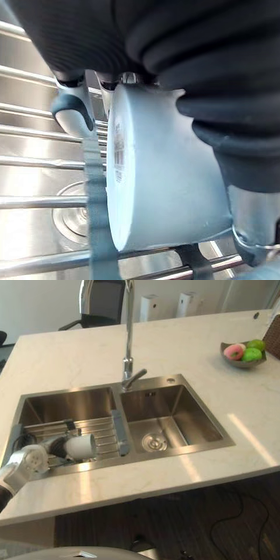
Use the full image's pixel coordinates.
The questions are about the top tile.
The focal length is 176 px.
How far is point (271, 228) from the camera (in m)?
0.076
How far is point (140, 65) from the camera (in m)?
0.081
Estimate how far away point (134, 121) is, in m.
0.080
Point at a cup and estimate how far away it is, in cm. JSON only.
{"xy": [160, 174], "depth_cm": 7.7}
